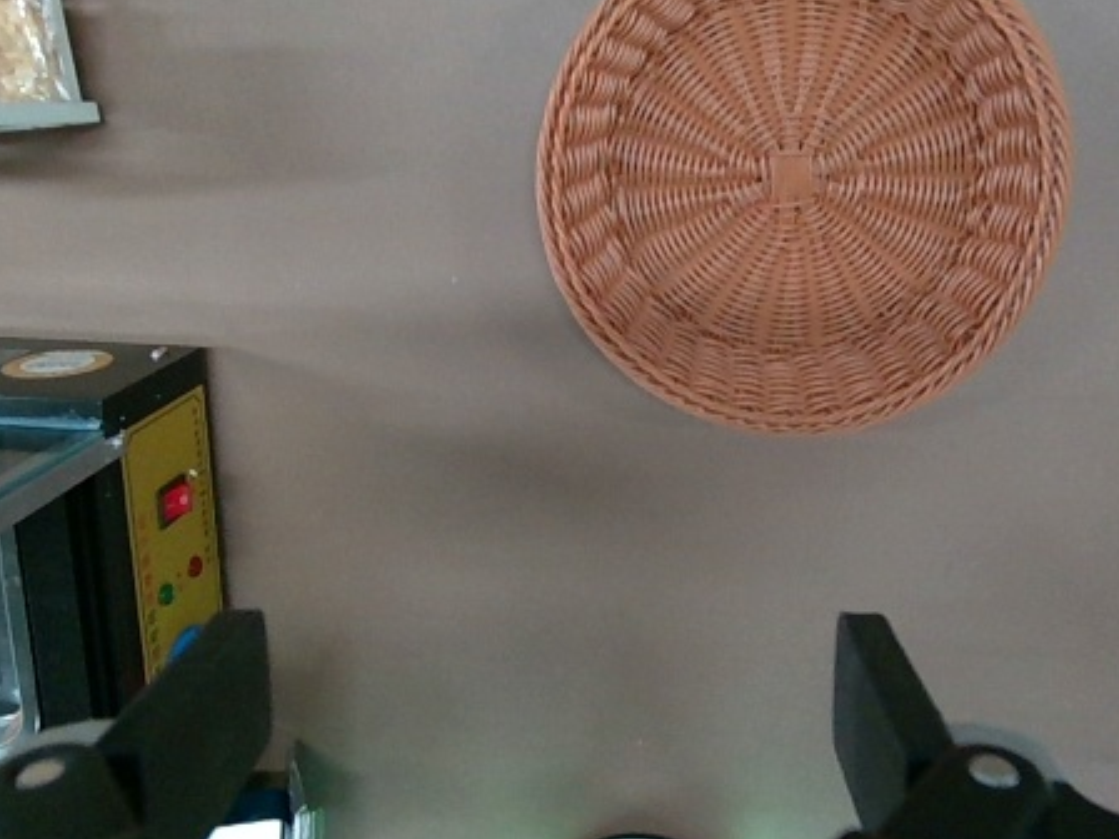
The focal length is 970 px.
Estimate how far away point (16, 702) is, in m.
0.593
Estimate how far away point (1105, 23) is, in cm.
55.4
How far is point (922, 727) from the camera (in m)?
0.115
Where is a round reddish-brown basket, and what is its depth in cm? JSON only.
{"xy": [805, 161], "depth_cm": 57.3}
